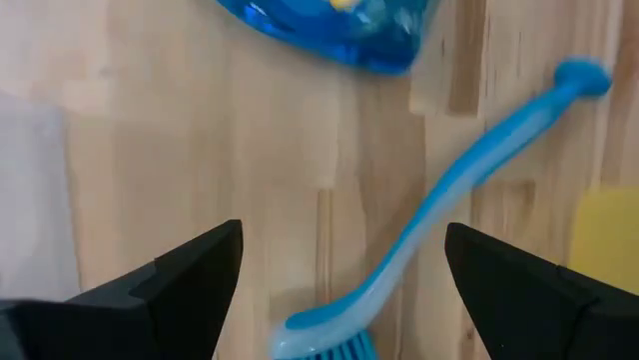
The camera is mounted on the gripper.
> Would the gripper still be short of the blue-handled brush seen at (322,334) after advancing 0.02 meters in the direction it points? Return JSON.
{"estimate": true}
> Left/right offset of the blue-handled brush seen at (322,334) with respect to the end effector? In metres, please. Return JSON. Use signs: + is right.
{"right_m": -0.01}
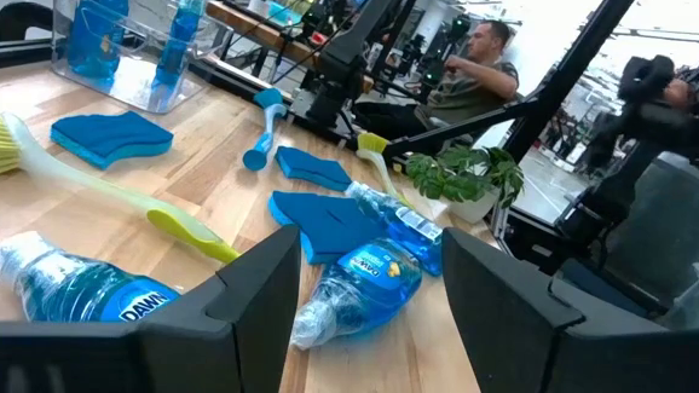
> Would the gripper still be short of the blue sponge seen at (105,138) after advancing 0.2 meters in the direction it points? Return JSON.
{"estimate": true}
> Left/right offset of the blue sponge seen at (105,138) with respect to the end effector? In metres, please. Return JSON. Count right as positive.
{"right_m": -0.25}
